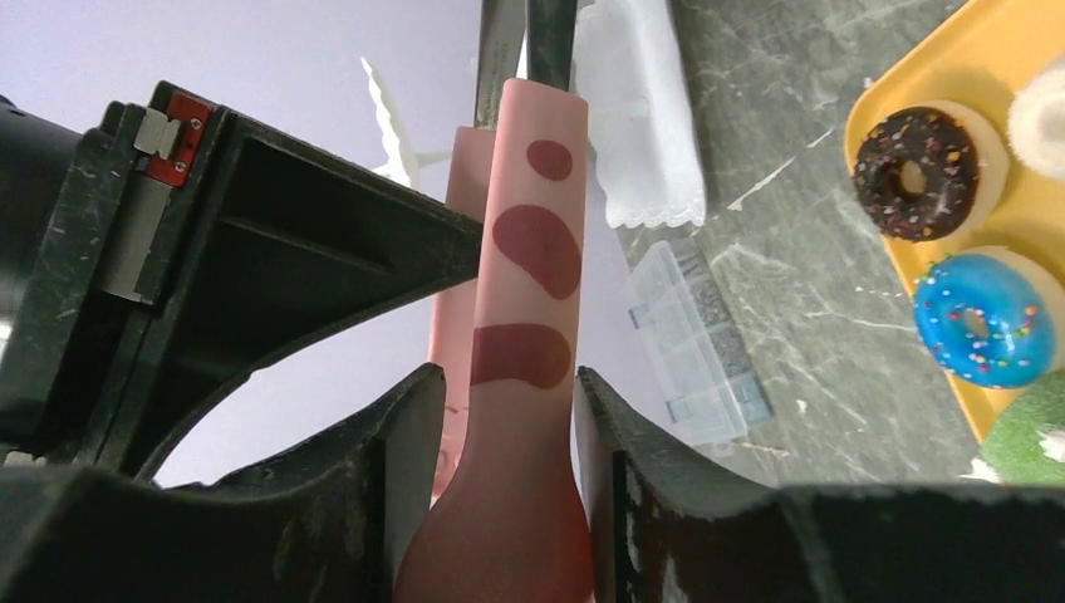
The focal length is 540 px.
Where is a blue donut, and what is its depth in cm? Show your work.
Position in the image: (981, 317)
Edges: (935, 356), (1034, 288)
Span in the image = sqrt((1034 - 935)^2 + (356 - 288)^2) = 120 px
True span ≈ 5.7 cm
Depth = focal length * true span / span in the image = 540 * 5.7 / 120 = 25.6 cm
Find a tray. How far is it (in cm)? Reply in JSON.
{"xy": [996, 43], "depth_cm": 23.7}
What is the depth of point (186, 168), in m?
0.12
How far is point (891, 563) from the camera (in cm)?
3.1
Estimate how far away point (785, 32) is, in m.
0.35
